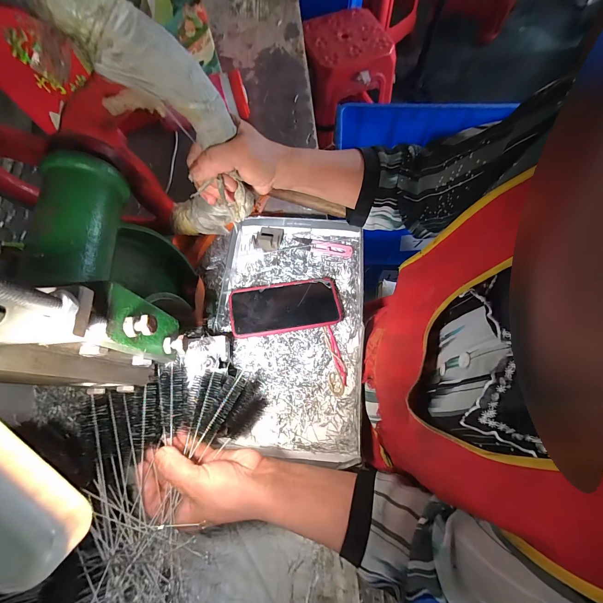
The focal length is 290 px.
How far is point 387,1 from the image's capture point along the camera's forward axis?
1332mm

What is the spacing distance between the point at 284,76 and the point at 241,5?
0.29 m

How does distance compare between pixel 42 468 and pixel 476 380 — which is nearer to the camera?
pixel 42 468

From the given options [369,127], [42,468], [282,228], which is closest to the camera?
[42,468]

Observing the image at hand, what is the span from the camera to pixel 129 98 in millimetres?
217

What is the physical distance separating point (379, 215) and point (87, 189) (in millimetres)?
325

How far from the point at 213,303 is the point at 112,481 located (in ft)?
0.81

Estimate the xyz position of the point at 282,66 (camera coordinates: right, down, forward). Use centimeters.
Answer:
(-4.3, -54.2, 66.3)

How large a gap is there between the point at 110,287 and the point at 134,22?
16.5 centimetres

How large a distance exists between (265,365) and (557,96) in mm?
390

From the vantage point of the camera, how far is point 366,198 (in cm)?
36.2

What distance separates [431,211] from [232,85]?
17.56 inches

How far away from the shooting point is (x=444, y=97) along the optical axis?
1608 mm

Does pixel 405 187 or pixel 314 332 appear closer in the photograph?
pixel 405 187

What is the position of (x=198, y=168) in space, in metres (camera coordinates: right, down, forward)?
(-0.095, -0.123, 0.265)

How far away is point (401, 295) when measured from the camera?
327 millimetres

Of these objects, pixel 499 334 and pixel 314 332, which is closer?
pixel 499 334

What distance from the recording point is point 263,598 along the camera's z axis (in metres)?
0.33

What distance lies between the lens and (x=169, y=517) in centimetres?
26.4

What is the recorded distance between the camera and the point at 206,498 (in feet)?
0.85

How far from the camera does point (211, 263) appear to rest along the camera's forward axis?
48.8 cm

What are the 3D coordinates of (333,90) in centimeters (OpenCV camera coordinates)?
(11.0, -73.9, 100.5)

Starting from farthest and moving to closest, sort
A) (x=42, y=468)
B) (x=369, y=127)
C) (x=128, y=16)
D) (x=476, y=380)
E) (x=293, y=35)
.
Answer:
(x=369, y=127) → (x=293, y=35) → (x=476, y=380) → (x=128, y=16) → (x=42, y=468)
